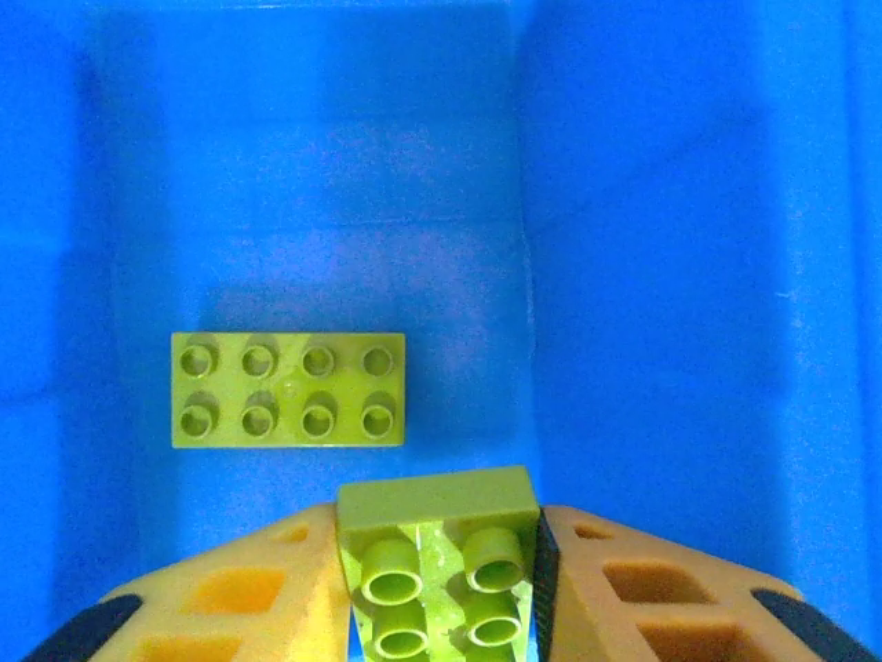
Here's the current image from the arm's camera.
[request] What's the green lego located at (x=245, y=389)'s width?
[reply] roughly 3.0 centimetres
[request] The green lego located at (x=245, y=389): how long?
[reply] roughly 6.1 centimetres
